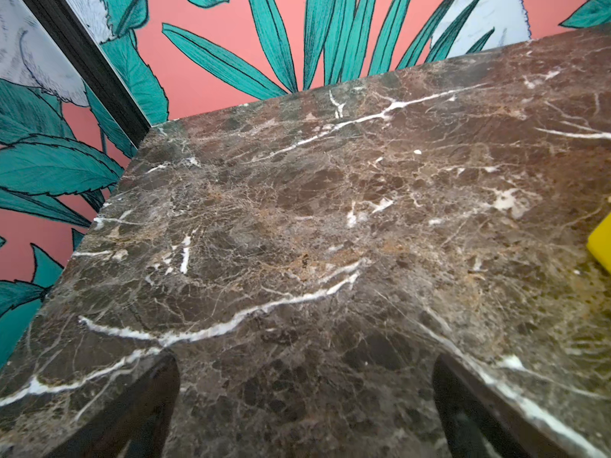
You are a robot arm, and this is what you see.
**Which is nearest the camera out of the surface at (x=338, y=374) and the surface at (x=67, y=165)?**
The surface at (x=338, y=374)

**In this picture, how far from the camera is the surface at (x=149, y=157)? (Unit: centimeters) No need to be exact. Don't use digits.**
Thirty-four centimetres

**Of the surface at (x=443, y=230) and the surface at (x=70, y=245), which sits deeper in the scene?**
The surface at (x=70, y=245)

